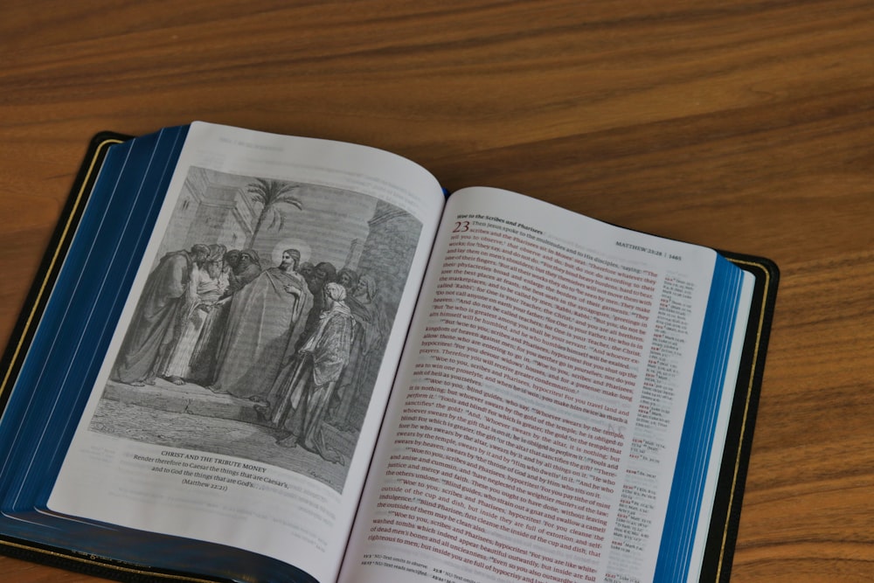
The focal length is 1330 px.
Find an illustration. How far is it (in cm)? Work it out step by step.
Position in the image: (262, 322)
Edges: (165, 443), (364, 194)
Size in the image = √((364 − 165)² + (443 − 194)²) = 319 px
Physical size ≈ 16.5 cm
Distance = focal length × physical size / size in the image = 1330 × 16.5 / 319 = 68.8 cm
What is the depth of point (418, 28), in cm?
80.3
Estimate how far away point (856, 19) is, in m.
0.806
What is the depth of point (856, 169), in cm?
76.2
